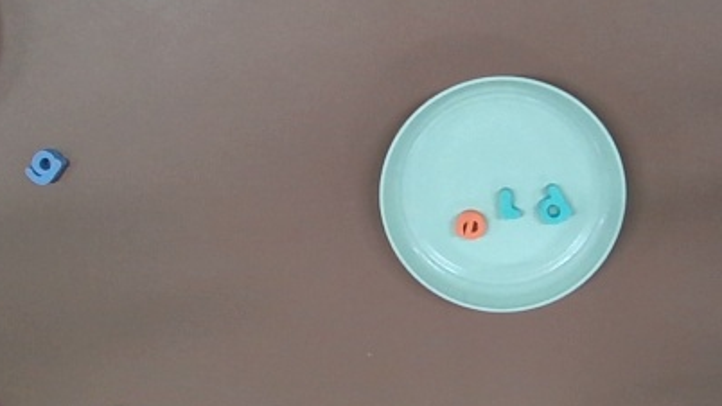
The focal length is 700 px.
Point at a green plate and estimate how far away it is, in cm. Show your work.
Pixel: (512, 150)
Edges: (417, 279), (589, 107)
Apparent size = √((589 − 417)² + (279 − 107)²) = 243 px
Real size ≈ 20.1 cm
Depth = focal length × real size ÷ apparent size = 700 × 20.1 ÷ 243 = 57.9 cm
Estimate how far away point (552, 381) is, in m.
0.63
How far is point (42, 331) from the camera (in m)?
0.66
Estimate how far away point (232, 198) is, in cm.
60.6
